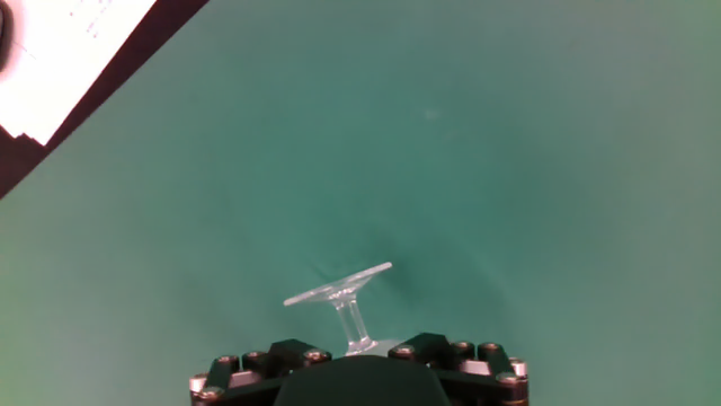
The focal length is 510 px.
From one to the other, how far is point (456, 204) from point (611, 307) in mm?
119

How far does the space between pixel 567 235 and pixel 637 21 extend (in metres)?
0.143

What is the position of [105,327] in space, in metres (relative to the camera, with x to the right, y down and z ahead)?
(-0.174, 0.079, 0.343)

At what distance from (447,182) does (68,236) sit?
0.840ft

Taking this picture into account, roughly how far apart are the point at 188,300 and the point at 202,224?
0.051m

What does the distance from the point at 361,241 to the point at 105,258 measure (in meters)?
0.172

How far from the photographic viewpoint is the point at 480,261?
332 millimetres

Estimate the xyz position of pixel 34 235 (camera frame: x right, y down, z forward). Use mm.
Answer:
(-223, 17, 344)

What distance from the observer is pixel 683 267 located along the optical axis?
0.327 meters

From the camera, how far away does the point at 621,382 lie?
32.9 cm

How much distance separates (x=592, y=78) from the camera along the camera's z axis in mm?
328

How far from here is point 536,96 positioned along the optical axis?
33.0 cm

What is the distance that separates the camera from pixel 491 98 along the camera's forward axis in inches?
13.03

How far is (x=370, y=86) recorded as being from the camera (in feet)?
1.095

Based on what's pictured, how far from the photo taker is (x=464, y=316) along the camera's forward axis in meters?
0.333

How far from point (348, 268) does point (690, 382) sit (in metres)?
0.232

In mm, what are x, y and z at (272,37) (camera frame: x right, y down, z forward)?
(-61, -113, 336)

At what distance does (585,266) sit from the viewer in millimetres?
330
